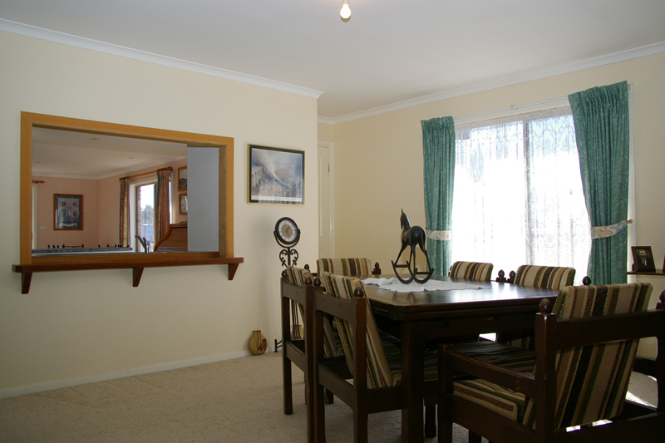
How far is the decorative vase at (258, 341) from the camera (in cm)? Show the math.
Edges: (257, 329), (257, 355)
Physical span ≈ 21.4 cm
Span in pixels = 355 - 329 = 26 px
Focal length ≈ 500 px
Distance = focal length * physical span / span in pixels = 500 * 21.4 / 26 = 411.5 cm
